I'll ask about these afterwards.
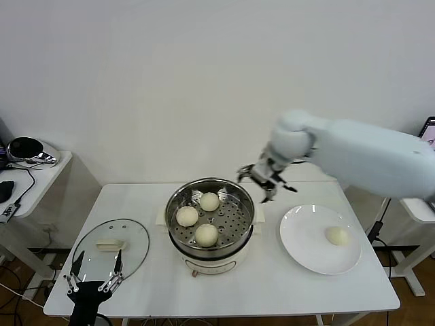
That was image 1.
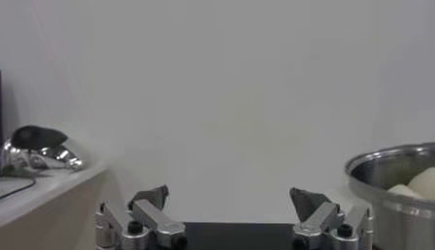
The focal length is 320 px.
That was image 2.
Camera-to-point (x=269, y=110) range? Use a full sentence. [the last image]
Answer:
The range from the camera to point (x=269, y=110) is 73.8 cm.
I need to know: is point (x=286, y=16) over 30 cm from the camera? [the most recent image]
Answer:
yes
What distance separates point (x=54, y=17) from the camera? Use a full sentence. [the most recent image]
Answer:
The camera sees point (x=54, y=17) at a depth of 81.5 cm.
